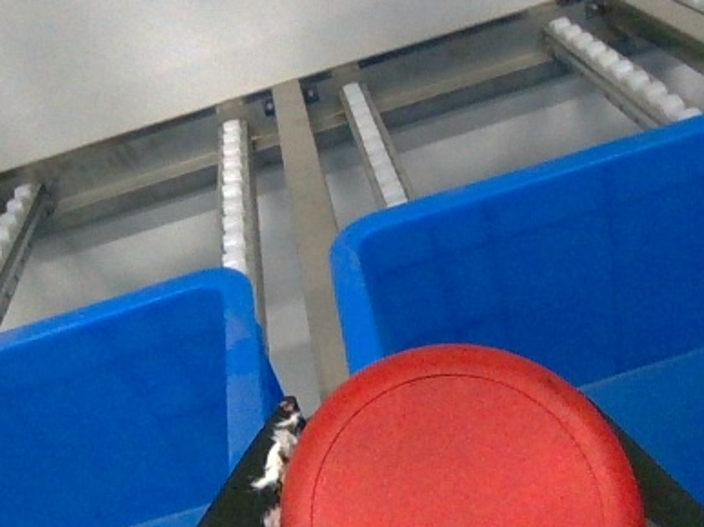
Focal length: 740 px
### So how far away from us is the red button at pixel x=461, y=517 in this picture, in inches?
2.7

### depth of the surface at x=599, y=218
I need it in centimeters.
38.0

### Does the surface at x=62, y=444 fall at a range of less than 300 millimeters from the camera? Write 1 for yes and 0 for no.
0

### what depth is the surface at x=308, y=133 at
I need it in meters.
0.845

